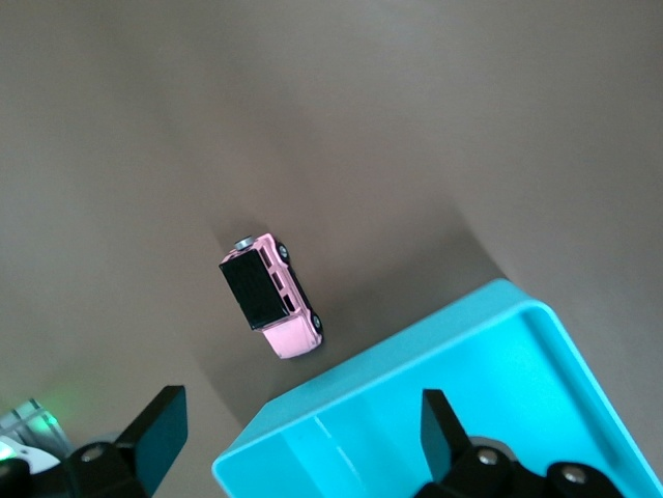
<question>up/down in my cam frame to face the turquoise bin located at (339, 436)
A: down
B: up</question>
<answer>A</answer>
<question>How far ahead of the fingertips is the turquoise bin, measured along the gripper's pointing direction?
A: 56.0 centimeters
B: 26.3 centimeters</question>
<answer>B</answer>
<question>Looking at the image, is the turquoise bin situated on the gripper's left or right?
A: right
B: left</question>
<answer>A</answer>
